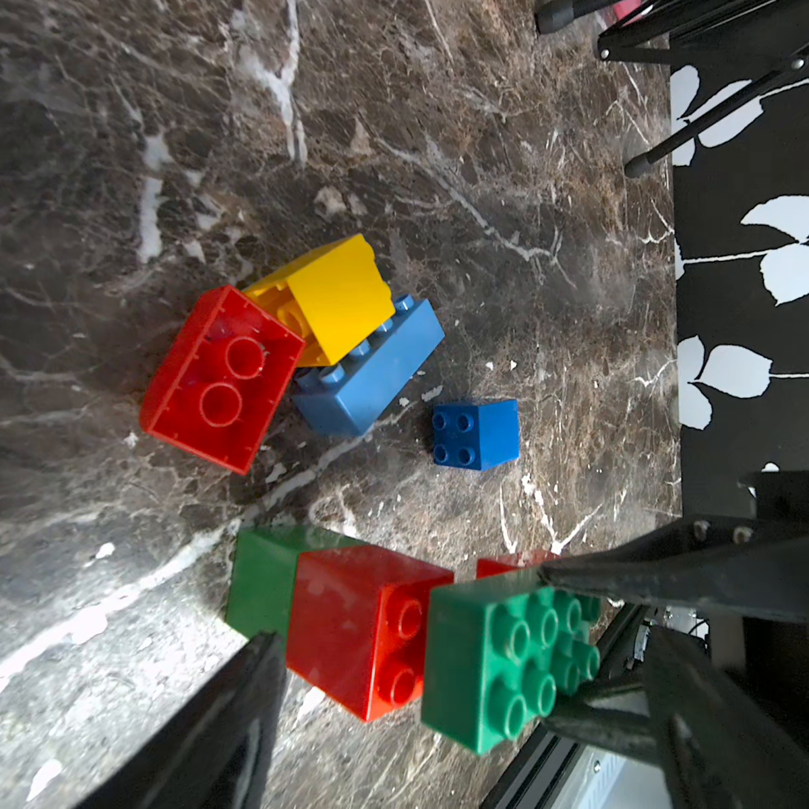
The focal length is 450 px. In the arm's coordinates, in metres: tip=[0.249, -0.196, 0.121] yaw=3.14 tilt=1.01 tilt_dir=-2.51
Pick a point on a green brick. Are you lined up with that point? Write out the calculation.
Green brick: at (260, 580)
Where the gripper would land if it went straight down: (314, 593)
Offset right in the image ~ 0.004 m
Offset up in the image ~ -0.005 m (measured parallel to the ground, though from here the point appears above the landing spot)
Image right, in the arm's axes = (cos(yaw), sin(yaw)) = (cos(3.14), sin(3.14)) = (-1.000, 0.002)
Image up, in the arm's axes = (-sin(yaw), cos(yaw)) = (-0.002, -1.000)
Move = offset right * image right + offset up * image up = 0.004 * (-1.000, 0.002) + (-0.005) * (-0.002, -1.000) = (-0.004, 0.005) m
New position = tip + move = (0.249, -0.196) + (-0.004, 0.005) = (0.245, -0.191) m
Length of the move = sqrt((-0.004)**2 + 0.005**2) = 0.006 m
Lined up (within 0.02 m)? 0.006 < 0.02, so yes
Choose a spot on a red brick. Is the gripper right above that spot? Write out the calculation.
Red brick: at (221, 377)
Where the gripper would land if it went straight down: (314, 593)
Offset right in the image ~ -0.010 m
Offset up in the image ~ 0.058 m
Image right, in the arm's axes = (cos(yaw), sin(yaw)) = (cos(3.14), sin(3.14)) = (-1.000, 0.002)
Image up, in the arm's axes = (-sin(yaw), cos(yaw)) = (-0.002, -1.000)
Move = offset right * image right + offset up * image up = -0.010 * (-1.000, 0.002) + 0.058 * (-0.002, -1.000) = (0.010, -0.058) m
New position = tip + move = (0.249, -0.196) + (0.010, -0.058) = (0.259, -0.254) m
Length of the move = sqrt(0.010**2 + (-0.058)**2) = 0.059 m
Lined up (within 0.02 m)? 0.059 >= 0.02, so no
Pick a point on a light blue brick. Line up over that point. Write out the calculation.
Light blue brick: at (377, 370)
Where the gripper would land if it went straight down: (314, 593)
Offset right in the image ~ 0.044 m
Offset up in the image ~ 0.063 m
Image right, in the arm's axes = (cos(yaw), sin(yaw)) = (cos(3.14), sin(3.14)) = (-1.000, 0.002)
Image up, in the arm's axes = (-sin(yaw), cos(yaw)) = (-0.002, -1.000)
Move = offset right * image right + offset up * image up = 0.044 * (-1.000, 0.002) + 0.063 * (-0.002, -1.000) = (-0.044, -0.063) m
New position = tip + move = (0.249, -0.196) + (-0.044, -0.063) = (0.205, -0.259) m
Length of the move = sqrt((-0.044)**2 + (-0.063)**2) = 0.077 m
Lined up before moving (within 0.02 m)? 0.077 >= 0.02, so no
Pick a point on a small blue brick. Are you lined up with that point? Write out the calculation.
Small blue brick: at (477, 431)
Where the gripper would land if it went straight down: (314, 593)
Offset right in the image ~ 0.112 m
Offset up in the image ~ 0.039 m
Image right, in the arm's axes = (cos(yaw), sin(yaw)) = (cos(3.14), sin(3.14)) = (-1.000, 0.002)
Image up, in the arm's axes = (-sin(yaw), cos(yaw)) = (-0.002, -1.000)
Move = offset right * image right + offset up * image up = 0.112 * (-1.000, 0.002) + 0.039 * (-0.002, -1.000) = (-0.112, -0.039) m
New position = tip + move = (0.249, -0.196) + (-0.112, -0.039) = (0.137, -0.235) m
Length of the move = sqrt((-0.112)**2 + (-0.039)**2) = 0.119 m
Lined up (within 0.02 m)? 0.119 >= 0.02, so no
